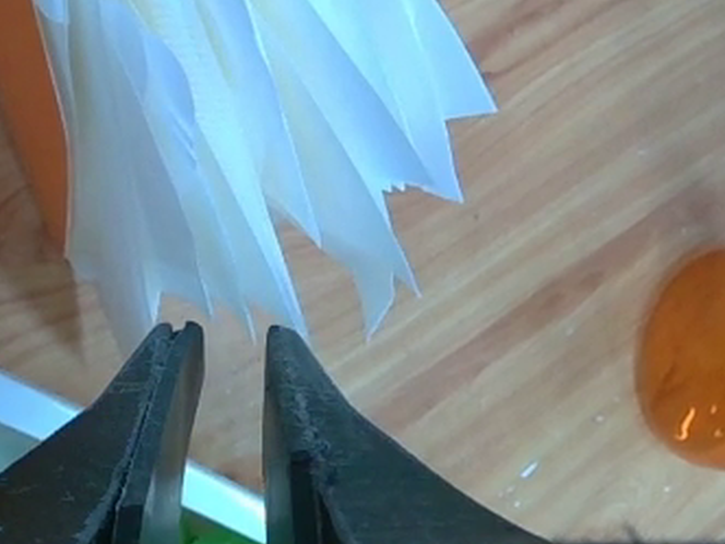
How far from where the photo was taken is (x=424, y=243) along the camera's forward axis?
326 millimetres

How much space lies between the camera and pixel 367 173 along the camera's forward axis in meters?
0.174

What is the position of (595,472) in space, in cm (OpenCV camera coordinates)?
(8.9, 7.8, 38.8)

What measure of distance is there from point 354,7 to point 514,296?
8.15 inches

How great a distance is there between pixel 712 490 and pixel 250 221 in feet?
1.080

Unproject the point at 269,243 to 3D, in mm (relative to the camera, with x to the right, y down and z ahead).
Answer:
(-17, -5, 171)

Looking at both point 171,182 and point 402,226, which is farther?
point 402,226

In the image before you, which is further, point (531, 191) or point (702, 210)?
point (702, 210)

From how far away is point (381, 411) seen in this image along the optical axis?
326mm

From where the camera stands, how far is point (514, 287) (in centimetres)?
35.2

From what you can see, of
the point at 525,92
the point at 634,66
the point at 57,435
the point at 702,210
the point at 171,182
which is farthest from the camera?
the point at 702,210

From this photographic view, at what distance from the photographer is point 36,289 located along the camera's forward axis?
0.831 feet

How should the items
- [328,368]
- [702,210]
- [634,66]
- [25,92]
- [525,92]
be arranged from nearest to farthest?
1. [25,92]
2. [328,368]
3. [525,92]
4. [634,66]
5. [702,210]

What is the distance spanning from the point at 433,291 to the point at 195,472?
0.497 ft

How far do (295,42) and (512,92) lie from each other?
198 mm

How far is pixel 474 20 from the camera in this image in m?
0.326

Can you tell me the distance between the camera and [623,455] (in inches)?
15.57

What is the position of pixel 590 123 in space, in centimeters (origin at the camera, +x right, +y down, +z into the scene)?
(8.3, -5.5, 36.2)

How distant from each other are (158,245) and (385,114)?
0.156 ft

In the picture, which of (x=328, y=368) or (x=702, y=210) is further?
(x=702, y=210)

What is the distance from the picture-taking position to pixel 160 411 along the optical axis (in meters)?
0.104

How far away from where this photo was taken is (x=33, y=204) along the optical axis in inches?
9.67

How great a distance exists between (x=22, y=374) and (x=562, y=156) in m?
0.208
